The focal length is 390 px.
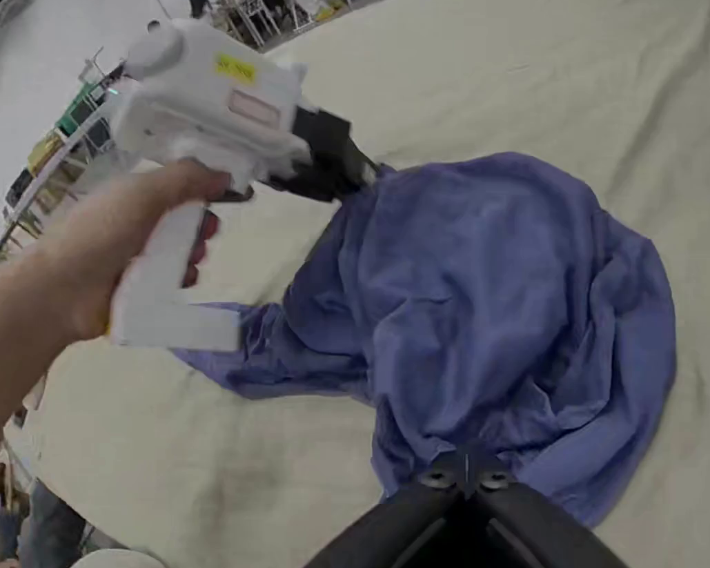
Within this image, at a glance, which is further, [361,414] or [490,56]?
[490,56]

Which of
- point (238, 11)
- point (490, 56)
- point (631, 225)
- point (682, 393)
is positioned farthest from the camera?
point (238, 11)

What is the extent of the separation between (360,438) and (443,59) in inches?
21.62

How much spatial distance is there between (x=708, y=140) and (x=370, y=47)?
0.689 m

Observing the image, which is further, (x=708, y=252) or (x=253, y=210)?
(x=253, y=210)

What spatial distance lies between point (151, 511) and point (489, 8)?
93.2cm

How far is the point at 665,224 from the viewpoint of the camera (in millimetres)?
212

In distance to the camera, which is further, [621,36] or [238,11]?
[238,11]

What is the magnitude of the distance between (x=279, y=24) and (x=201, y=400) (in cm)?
602.4

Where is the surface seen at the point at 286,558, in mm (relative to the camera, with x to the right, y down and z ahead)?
(-59, 184, 229)

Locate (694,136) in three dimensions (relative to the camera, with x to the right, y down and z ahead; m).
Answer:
(0.286, -0.134, 0.234)

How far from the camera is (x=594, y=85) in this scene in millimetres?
334

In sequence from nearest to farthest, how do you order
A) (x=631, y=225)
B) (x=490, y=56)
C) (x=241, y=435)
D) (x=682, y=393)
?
1. (x=682, y=393)
2. (x=631, y=225)
3. (x=241, y=435)
4. (x=490, y=56)

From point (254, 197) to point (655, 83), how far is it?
51.8 centimetres

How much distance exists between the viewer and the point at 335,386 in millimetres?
287

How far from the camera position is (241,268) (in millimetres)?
445

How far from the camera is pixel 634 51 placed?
342 millimetres

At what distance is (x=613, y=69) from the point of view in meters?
0.337

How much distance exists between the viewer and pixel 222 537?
26.3cm

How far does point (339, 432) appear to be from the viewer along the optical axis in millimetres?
266

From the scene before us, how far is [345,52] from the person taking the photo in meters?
0.799

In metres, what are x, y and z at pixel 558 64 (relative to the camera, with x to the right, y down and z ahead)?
(0.236, -0.278, 0.390)

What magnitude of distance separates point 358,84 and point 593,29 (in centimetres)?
38.8
